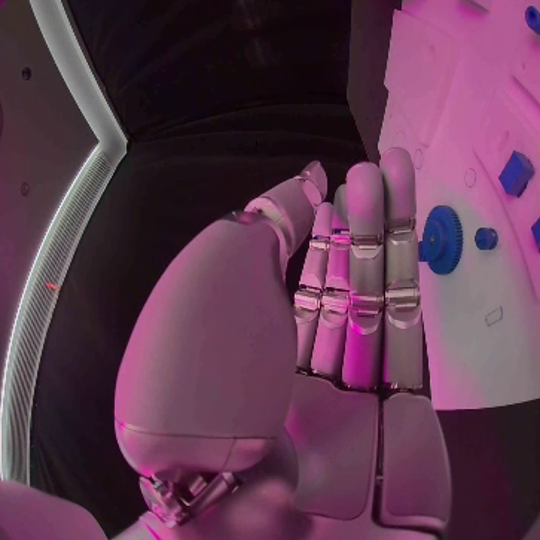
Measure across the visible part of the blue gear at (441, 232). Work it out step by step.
Physical span ~ 5.9 cm
Edge pixels: (441, 206), (441, 274)
Span in pixels = 274 - 206 = 68 px
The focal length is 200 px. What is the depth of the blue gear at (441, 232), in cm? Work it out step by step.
Depth = focal length * physical span / span in pixels = 200 * 5.9 / 68 = 17.4 cm
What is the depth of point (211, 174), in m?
0.878
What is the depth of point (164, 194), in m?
0.925
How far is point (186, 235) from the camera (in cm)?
79.8
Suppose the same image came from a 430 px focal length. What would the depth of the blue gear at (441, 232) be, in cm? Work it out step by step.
Depth = focal length * physical span / span in pixels = 430 * 5.9 / 68 = 37.3 cm
